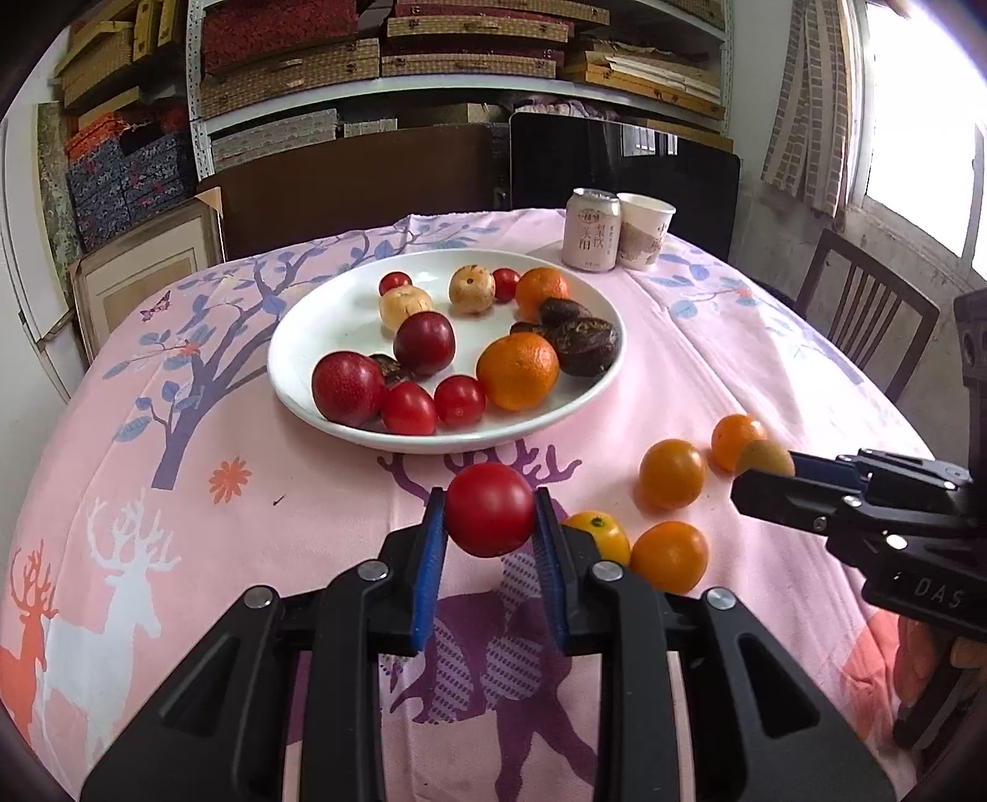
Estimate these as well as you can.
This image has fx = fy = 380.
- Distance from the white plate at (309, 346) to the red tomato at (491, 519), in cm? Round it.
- It comes to 22 centimetres.
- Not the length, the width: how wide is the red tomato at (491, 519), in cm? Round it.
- Best guess: 3 centimetres.
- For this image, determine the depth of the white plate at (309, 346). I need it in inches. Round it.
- The camera is 10 inches from the white plate at (309, 346).
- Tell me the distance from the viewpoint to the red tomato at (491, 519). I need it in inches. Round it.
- I'd estimate 4 inches.
